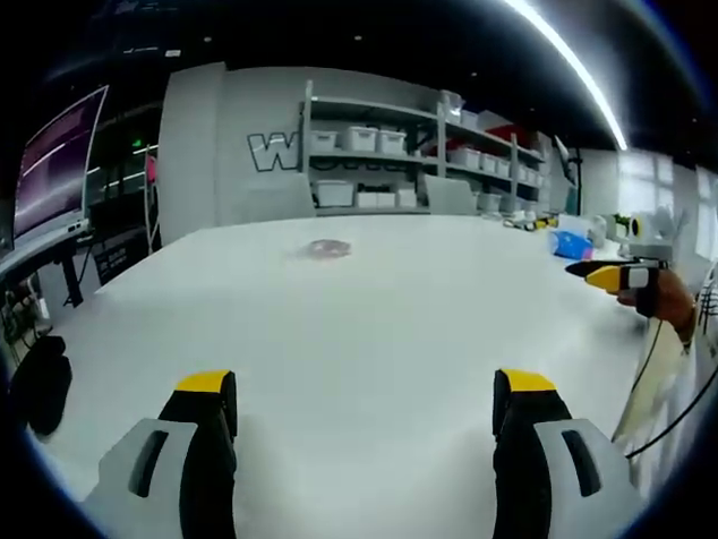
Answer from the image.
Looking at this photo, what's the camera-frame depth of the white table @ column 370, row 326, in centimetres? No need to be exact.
roughly 22 cm
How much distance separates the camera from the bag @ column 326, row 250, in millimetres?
roughly 445 mm
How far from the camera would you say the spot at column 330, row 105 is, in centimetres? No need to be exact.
roughly 201 cm
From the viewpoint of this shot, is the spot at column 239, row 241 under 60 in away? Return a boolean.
true
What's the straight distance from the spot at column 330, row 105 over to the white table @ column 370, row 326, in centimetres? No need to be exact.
roughly 249 cm
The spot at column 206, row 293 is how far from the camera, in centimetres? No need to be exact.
roughly 28 cm
